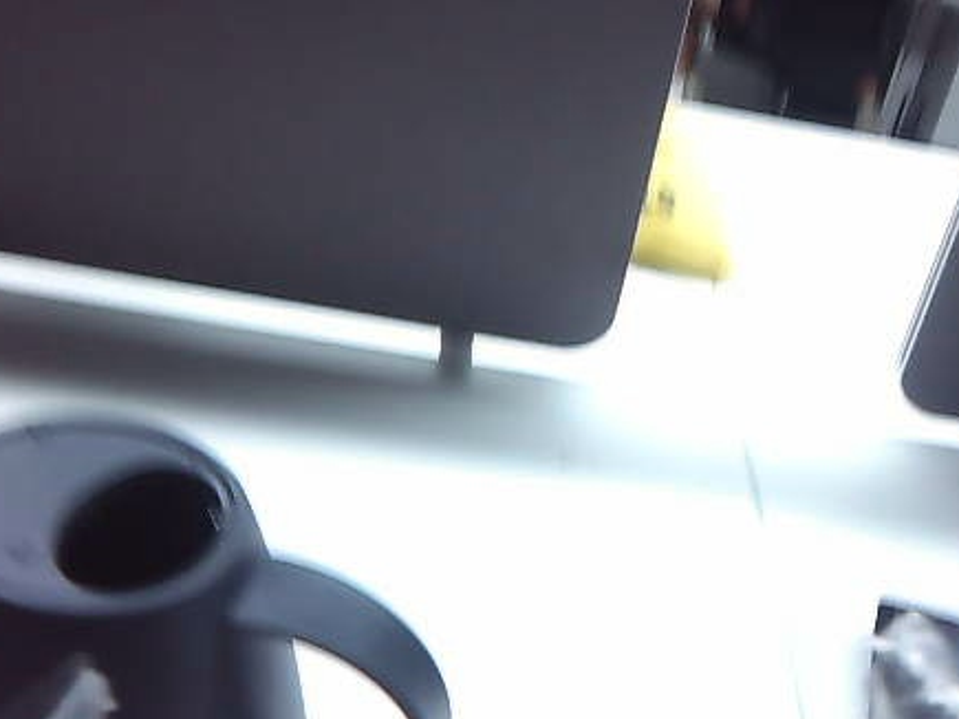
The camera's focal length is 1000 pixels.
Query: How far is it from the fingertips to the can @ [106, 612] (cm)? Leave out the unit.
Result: 20.8
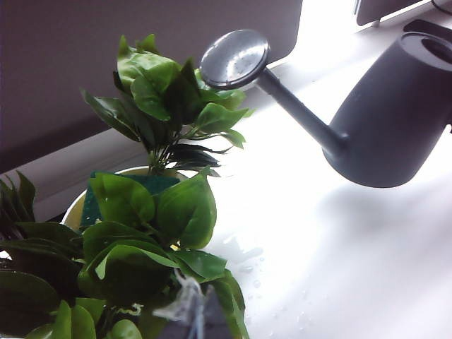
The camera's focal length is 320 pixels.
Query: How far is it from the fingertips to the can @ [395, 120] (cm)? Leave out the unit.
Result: 35.1
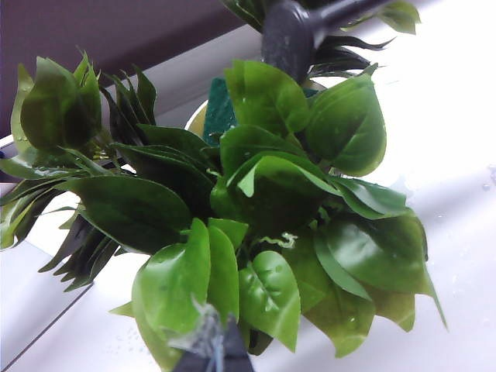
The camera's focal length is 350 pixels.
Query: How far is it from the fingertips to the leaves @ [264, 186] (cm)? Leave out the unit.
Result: 9.0
